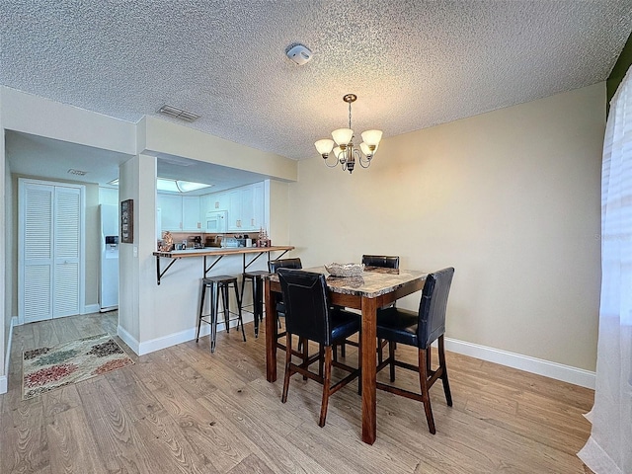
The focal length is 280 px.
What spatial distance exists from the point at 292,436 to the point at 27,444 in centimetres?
160

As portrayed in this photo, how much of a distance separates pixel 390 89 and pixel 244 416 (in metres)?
2.73

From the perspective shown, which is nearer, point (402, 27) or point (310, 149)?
point (402, 27)

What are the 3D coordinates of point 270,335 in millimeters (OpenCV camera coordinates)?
(-393, 842, 2398)

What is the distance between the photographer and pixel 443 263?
9.95 ft

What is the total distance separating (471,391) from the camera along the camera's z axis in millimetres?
2229

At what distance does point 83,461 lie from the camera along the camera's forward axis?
5.16 ft

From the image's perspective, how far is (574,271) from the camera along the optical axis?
7.74ft

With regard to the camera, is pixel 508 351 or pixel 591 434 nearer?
pixel 591 434

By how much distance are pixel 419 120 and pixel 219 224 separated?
157 inches

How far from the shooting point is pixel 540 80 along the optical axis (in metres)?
2.19

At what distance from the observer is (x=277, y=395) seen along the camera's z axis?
7.20ft

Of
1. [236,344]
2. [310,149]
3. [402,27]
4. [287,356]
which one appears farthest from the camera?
[310,149]

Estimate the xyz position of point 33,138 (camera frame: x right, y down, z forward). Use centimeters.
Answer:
(-253, -88, 250)

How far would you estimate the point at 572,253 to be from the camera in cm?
237

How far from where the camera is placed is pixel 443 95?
7.93ft

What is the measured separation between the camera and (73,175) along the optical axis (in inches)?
156

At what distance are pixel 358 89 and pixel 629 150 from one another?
1727mm

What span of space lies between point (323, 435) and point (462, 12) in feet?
8.51

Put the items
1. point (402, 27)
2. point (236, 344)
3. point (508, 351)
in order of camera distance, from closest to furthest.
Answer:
point (402, 27) → point (508, 351) → point (236, 344)

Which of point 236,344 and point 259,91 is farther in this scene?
point 236,344

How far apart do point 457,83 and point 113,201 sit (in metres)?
5.38

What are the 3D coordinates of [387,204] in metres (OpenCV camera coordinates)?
(0.88, -0.39, 3.44)
